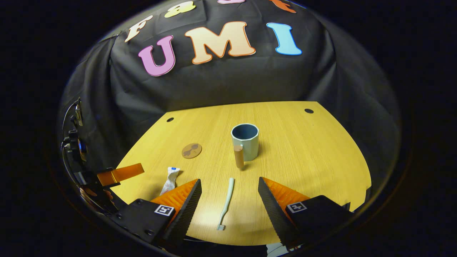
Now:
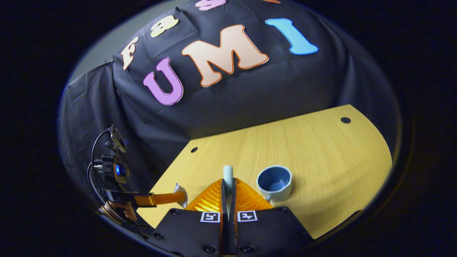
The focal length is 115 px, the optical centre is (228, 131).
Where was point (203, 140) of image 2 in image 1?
[179, 112]
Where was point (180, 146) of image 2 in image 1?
[154, 117]
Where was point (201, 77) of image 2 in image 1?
[194, 56]
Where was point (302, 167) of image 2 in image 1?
[267, 136]
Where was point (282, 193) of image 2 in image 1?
[252, 145]
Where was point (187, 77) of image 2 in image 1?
[181, 54]
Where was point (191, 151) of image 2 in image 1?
[167, 120]
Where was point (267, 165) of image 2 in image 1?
hidden
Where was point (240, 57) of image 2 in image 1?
[232, 46]
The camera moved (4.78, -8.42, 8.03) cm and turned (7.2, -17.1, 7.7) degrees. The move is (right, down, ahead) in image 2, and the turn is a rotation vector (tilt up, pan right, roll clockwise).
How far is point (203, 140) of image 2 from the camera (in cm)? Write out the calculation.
Same point in image 1: (179, 112)
Lens distortion: too large to triangulate
Estimated depth ≈ 75.4 cm
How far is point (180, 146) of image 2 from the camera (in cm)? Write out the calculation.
Same point in image 1: (154, 117)
Lens distortion: too large to triangulate
Estimated depth ≈ 81.5 cm
